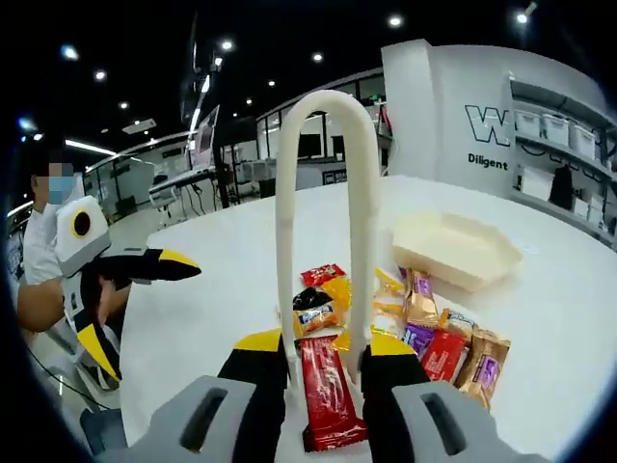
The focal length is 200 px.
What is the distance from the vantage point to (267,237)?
353mm

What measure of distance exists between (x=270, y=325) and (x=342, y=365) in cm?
8.1

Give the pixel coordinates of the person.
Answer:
[38,259]

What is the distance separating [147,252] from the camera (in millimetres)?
158

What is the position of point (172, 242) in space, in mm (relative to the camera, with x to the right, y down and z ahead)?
(-327, 2, 364)

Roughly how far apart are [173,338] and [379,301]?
0.684ft

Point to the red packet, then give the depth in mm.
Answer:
(326,401), 90 mm

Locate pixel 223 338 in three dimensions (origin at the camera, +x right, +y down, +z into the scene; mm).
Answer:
(-88, 88, 156)

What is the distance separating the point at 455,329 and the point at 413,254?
10.1 cm

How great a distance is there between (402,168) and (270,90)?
12.469ft

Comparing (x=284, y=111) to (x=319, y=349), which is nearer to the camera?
(x=319, y=349)

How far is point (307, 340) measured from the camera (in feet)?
0.45

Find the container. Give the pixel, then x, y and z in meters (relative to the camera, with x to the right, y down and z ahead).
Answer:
(453, 249), at (0.206, 0.012, 0.265)

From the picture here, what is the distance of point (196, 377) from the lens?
0.11 metres

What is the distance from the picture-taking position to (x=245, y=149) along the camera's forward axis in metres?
4.61

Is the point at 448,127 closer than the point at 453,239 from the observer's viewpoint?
No

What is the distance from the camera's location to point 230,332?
0.533 ft

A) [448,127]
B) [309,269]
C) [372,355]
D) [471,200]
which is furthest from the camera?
[448,127]

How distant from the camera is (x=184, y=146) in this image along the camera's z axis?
4.10m

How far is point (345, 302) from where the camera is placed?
179 millimetres
